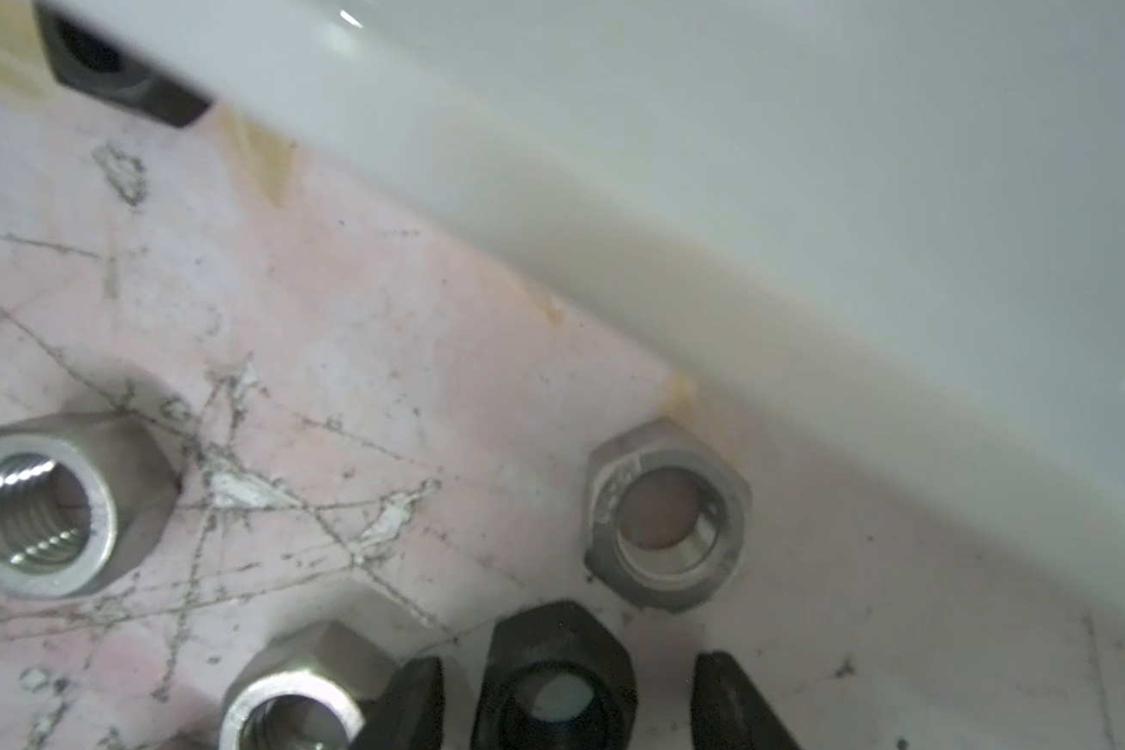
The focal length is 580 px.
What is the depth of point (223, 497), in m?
0.094
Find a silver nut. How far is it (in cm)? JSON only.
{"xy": [669, 503], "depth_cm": 9.4}
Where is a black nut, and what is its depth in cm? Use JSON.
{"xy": [561, 724], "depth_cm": 9.6}
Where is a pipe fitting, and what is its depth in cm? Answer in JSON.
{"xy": [304, 693], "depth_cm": 8.6}
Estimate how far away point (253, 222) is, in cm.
9.1
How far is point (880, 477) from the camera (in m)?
0.096
